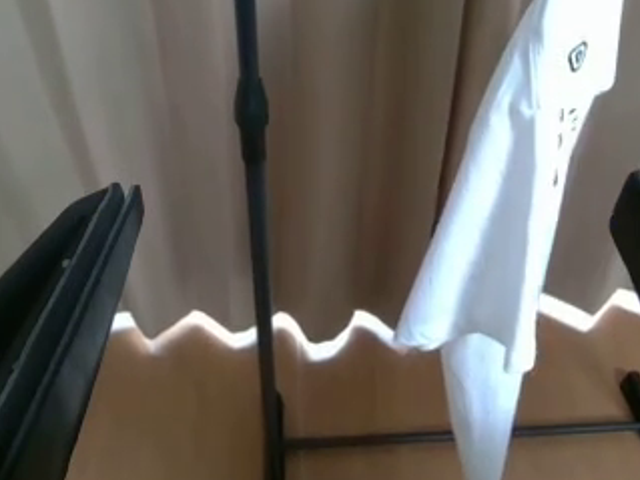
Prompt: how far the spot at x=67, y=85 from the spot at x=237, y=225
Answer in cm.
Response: Best guess: 41.6 cm.

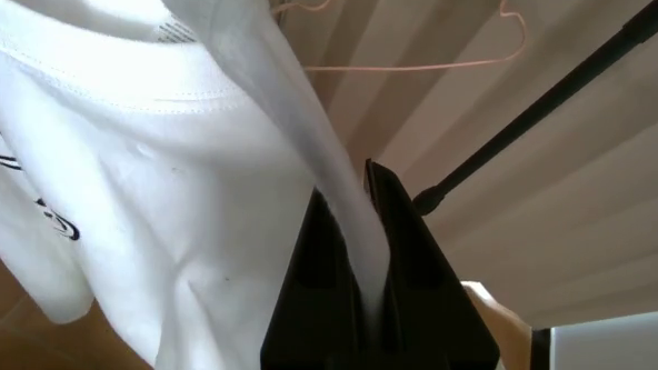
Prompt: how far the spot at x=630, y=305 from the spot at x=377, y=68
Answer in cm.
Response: Best guess: 115.9 cm.

